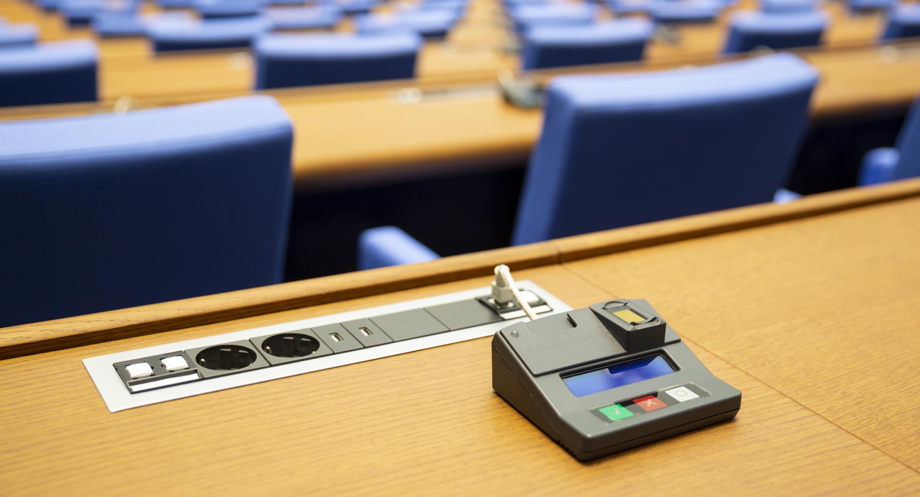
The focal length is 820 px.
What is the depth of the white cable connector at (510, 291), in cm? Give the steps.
Edge pixels: (497, 265), (530, 320)
Physical span ≈ 4.7 cm
Apparent span = √((530 − 497)² + (320 − 265)²) = 64 px
Distance = focal length × physical span / apparent span = 820 × 4.7 / 64 = 60.2 cm
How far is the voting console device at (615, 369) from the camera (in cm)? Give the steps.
Edge pixels: (492, 340), (740, 407)
Physical span ≈ 15.1 cm
Apparent span = √((740 − 492)² + (407 − 340)²) = 257 px
Distance = focal length × physical span / apparent span = 820 × 15.1 / 257 = 48.2 cm
